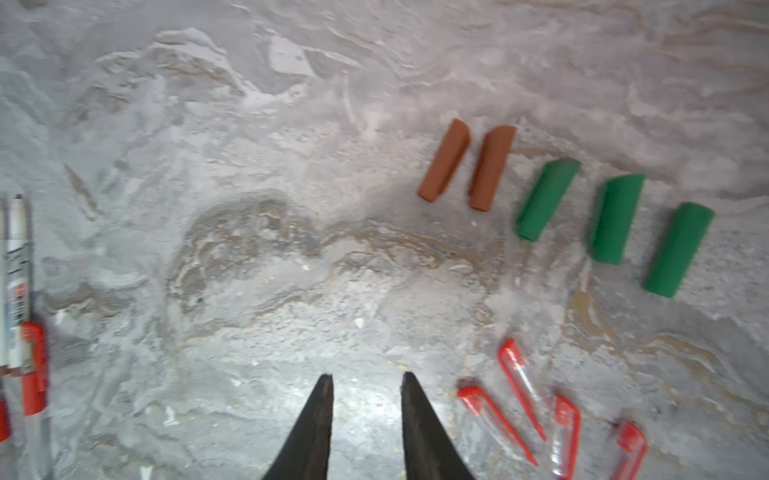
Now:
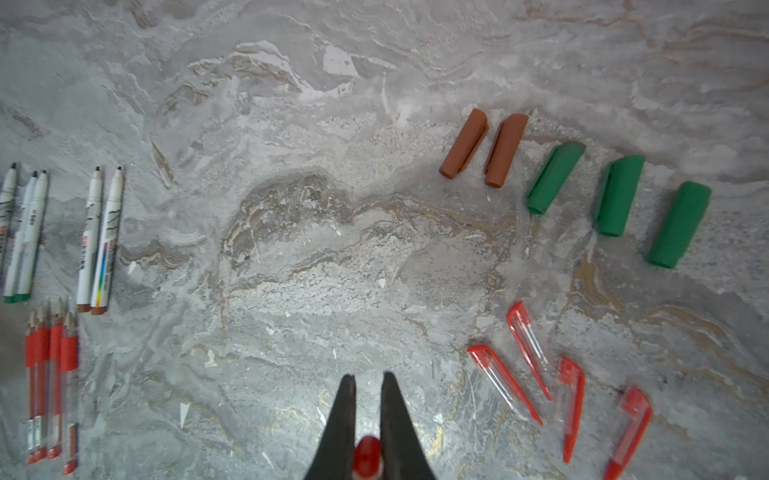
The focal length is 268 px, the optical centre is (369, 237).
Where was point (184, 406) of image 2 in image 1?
[145, 470]
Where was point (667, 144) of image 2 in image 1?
[666, 156]
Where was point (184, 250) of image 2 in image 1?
[122, 293]
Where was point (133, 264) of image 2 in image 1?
[61, 313]
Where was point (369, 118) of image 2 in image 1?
[331, 129]
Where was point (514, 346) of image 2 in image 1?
[505, 385]
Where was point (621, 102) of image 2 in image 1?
[617, 107]
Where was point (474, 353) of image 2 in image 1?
[463, 394]
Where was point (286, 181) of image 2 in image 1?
[237, 208]
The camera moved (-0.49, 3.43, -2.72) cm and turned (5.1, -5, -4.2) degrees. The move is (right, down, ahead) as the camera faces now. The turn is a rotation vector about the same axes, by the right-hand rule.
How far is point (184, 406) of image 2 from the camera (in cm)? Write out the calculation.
Same point in image 1: (145, 470)
Lens distortion: small, but non-square pixels can throw off triangulation
Estimated depth ≈ 22.3 cm
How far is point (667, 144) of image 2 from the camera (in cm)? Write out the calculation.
Same point in image 1: (666, 156)
Lens distortion: small
Without the rotation = (666, 156) rotated by (-5.1, 5, 4.2) degrees = (722, 199)
Disparity in x = 722 - 667 = 55 px
Pixels from centre = 722 - 369 = 353 px
Depth = (focal length × move right - pixels from centre × move ahead) / disparity = (268 × (-0.49) - 353 × (-2.72)) / 55 = (-131.32 - (-960.16)) / 55 = 828.84 / 55 = 15.1 cm
